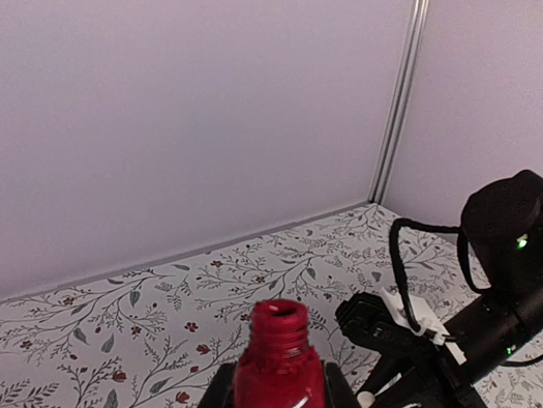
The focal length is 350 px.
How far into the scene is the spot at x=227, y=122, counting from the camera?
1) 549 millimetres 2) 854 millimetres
1
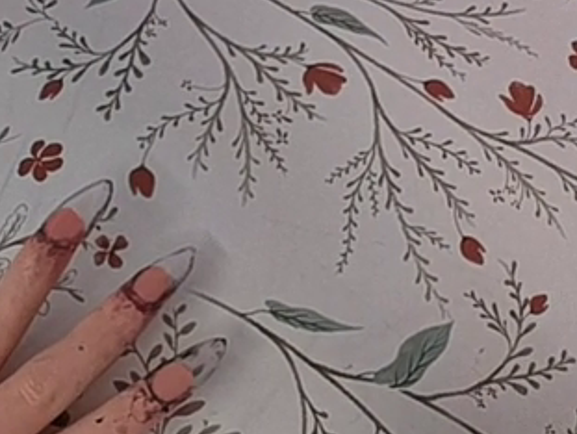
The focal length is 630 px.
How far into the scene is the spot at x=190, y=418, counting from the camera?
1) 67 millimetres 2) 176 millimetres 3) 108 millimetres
2
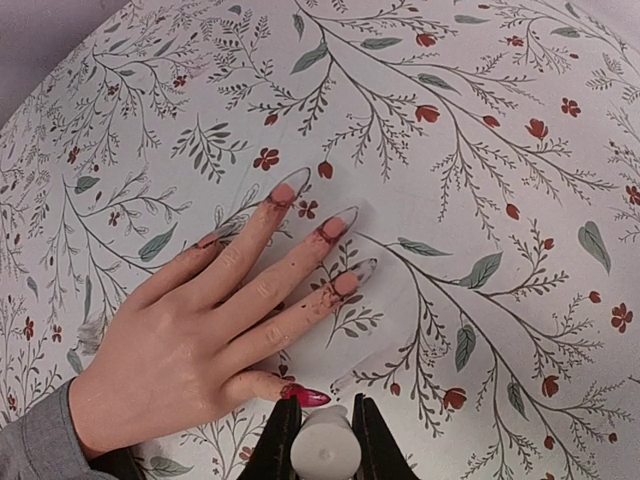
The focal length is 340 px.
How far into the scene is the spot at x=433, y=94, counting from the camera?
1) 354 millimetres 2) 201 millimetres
2
